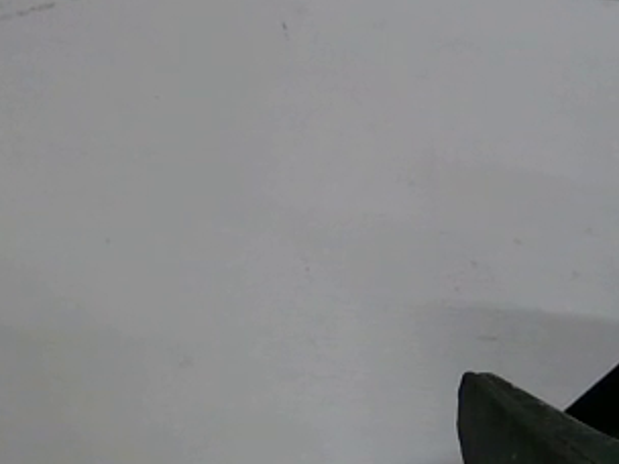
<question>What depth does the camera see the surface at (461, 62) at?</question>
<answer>Depth: 512 millimeters.</answer>
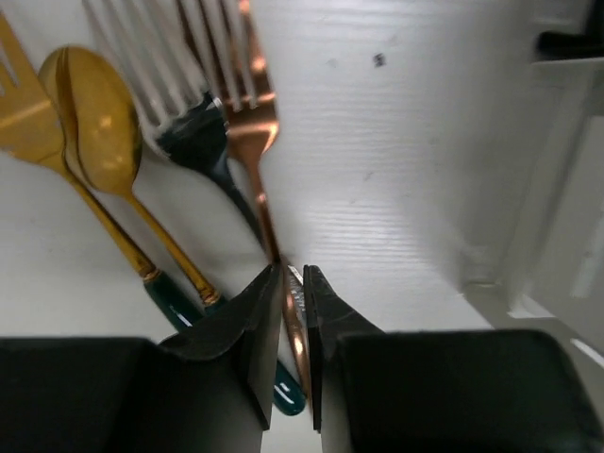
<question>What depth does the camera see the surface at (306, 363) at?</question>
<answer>Depth: 177 millimeters.</answer>
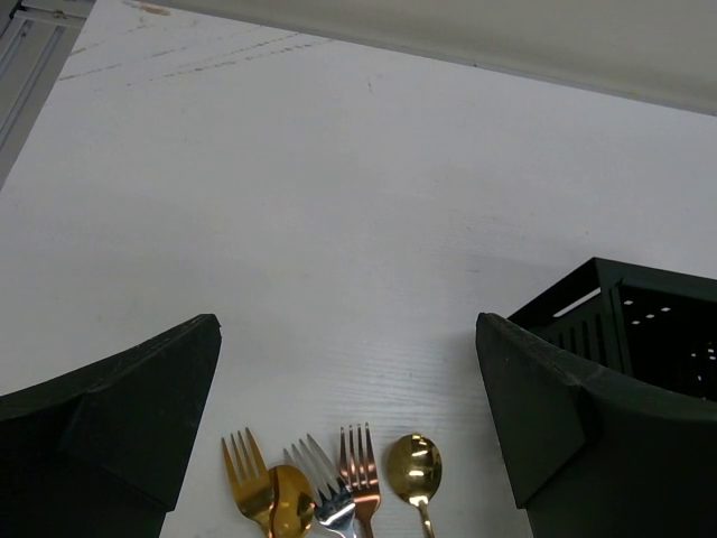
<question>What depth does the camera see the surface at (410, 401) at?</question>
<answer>Depth: 329 millimeters.</answer>
